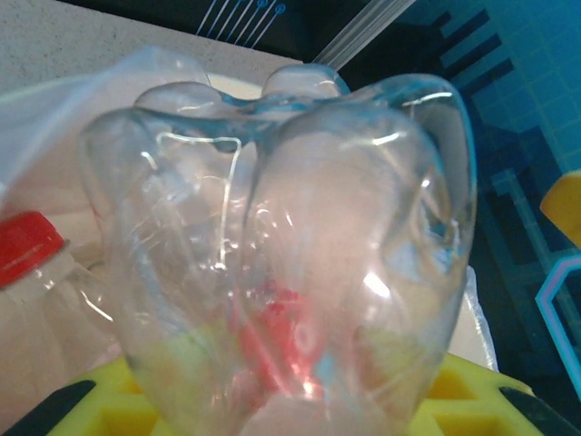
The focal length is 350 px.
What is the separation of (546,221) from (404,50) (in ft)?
1.194

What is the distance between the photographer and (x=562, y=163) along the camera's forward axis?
472 millimetres

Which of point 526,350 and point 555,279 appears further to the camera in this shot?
point 526,350

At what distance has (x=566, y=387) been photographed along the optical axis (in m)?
0.493

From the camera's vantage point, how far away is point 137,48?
484 millimetres

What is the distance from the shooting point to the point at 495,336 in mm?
556

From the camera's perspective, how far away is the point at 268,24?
59.9 cm

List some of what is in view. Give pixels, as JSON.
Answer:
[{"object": "clear bottle", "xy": [272, 244]}]

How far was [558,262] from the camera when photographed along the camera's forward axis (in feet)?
1.595

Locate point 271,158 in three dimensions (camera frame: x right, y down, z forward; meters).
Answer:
(-0.005, -0.016, 0.096)

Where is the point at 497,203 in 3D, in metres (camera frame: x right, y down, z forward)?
(0.317, -0.022, 0.536)

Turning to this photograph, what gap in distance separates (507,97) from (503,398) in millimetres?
572

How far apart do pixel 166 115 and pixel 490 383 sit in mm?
95

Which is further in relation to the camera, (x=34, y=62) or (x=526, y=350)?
(x=526, y=350)

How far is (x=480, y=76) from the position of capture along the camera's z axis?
1.757ft

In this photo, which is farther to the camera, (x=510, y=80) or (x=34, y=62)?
(x=510, y=80)

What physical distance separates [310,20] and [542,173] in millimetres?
449

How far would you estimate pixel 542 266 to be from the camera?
50.0cm
